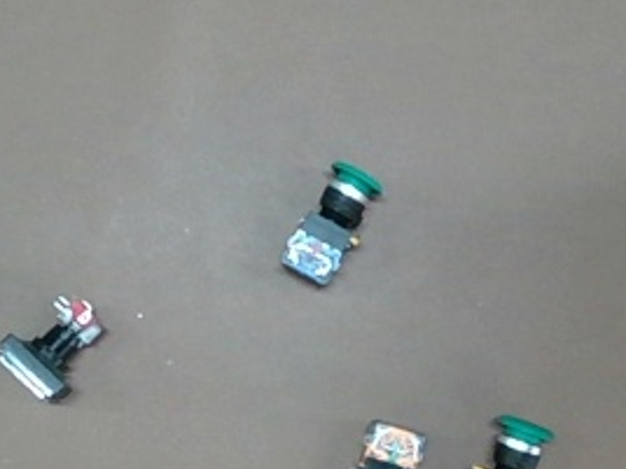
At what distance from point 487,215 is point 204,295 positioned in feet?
0.654

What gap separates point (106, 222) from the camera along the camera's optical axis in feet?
2.011

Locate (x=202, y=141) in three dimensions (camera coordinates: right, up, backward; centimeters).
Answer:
(-7.6, 6.3, -62.3)

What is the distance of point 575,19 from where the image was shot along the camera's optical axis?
2.113ft

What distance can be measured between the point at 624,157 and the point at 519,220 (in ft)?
0.279

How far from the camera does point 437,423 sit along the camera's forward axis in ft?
1.979

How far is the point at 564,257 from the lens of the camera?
2.040 ft

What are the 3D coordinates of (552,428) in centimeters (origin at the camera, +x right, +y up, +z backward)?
(16.1, -13.1, -60.6)

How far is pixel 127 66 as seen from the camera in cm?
62.8

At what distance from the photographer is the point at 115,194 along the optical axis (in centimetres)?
61.6

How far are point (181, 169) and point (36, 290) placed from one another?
0.128m

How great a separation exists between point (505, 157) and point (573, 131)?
50mm

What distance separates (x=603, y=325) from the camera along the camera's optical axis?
616 mm

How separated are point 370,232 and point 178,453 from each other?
0.198m

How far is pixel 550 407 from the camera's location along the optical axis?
608 millimetres

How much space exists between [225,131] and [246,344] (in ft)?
0.477

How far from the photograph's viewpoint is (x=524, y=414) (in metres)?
0.606

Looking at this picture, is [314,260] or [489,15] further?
[489,15]

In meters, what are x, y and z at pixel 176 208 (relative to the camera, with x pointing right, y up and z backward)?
(-0.093, 0.017, -0.616)
